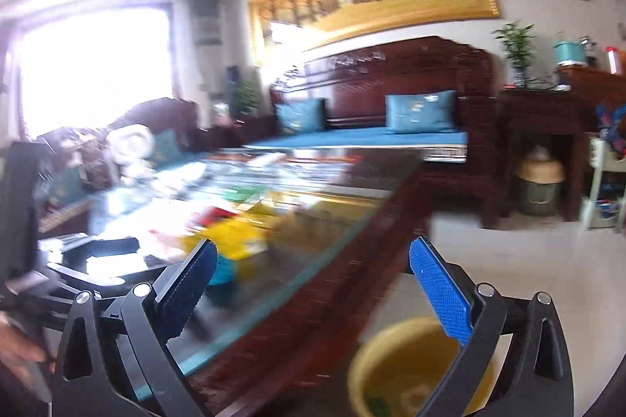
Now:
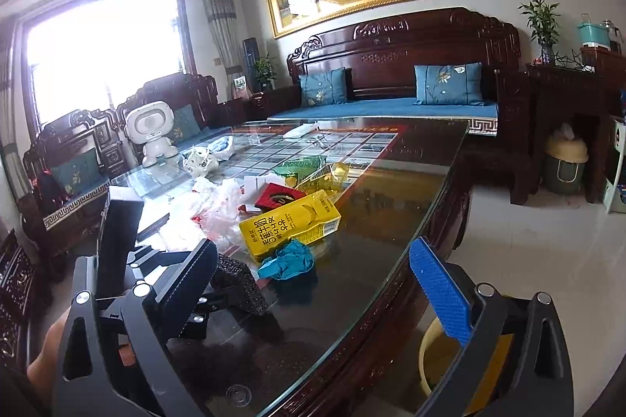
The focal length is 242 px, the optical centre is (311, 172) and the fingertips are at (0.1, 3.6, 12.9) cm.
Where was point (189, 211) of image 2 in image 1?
[148, 225]
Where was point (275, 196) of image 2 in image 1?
[216, 218]
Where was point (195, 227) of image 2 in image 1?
[154, 239]
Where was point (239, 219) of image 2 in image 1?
[185, 235]
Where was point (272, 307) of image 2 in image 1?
[197, 307]
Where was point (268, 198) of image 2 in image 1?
[210, 219]
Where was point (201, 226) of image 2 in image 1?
[158, 238]
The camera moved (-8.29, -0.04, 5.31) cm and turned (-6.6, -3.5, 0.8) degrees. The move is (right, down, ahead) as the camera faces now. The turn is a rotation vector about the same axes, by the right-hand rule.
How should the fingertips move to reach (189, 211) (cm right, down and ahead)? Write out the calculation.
Same point in image 1: (148, 225)
Lens distortion: too large to triangulate
Depth ~ 31.1 cm
Right of the camera ~ -17.5 cm
Down from the camera ~ 5.6 cm
From the fingertips = (right, down, depth) - fingertips = (-17.5, 5.6, 31.1) - (0.1, 3.6, 12.9) = (-17.6, 2.0, 18.2) cm
Would the fingertips close on that exact spot? no
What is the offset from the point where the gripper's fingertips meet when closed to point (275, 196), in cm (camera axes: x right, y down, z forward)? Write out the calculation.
Same point in image 1: (216, 218)
Lens distortion: too large to triangulate
Depth ~ 37.9 cm
Right of the camera ~ -5.8 cm
Down from the camera ~ 3.9 cm
From the fingertips = (right, down, depth) - fingertips = (-5.8, 3.9, 37.9) - (0.1, 3.6, 12.9) = (-5.9, 0.3, 25.0) cm
Would the fingertips close on that exact spot? no
